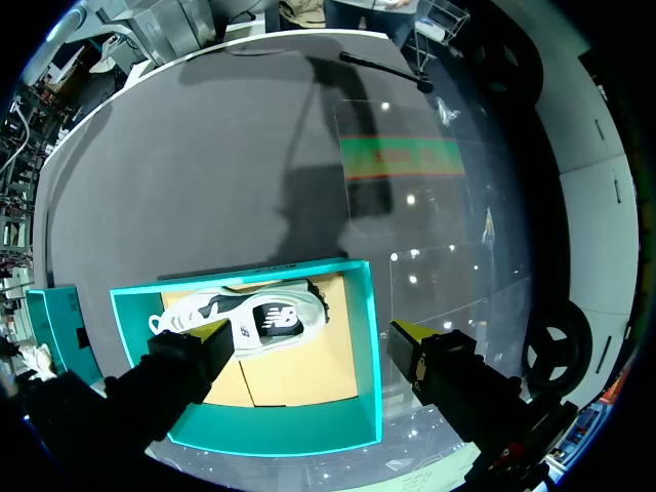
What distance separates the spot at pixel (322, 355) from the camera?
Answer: 35.9 centimetres
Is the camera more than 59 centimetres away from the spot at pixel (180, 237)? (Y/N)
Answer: N
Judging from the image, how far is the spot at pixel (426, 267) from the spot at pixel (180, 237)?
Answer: 47.4 centimetres
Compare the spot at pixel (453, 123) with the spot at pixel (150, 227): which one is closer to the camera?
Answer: The spot at pixel (150, 227)
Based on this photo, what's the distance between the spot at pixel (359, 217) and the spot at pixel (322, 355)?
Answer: 25.7 centimetres
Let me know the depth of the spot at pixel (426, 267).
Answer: 38.4 centimetres
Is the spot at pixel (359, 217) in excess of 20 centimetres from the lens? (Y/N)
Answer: Y
